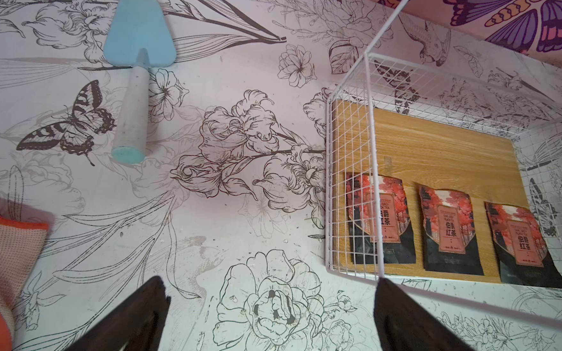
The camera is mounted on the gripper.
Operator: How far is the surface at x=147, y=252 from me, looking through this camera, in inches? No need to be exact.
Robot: 8 inches
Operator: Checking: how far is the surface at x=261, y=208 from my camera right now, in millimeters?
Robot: 230 millimeters
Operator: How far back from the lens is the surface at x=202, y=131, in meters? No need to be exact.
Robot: 0.23 meters
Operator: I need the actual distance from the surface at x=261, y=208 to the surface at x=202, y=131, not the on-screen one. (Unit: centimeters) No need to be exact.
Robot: 10 centimeters
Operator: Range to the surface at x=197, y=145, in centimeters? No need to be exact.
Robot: 23 centimeters
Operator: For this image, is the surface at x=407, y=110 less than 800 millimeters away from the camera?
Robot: Yep
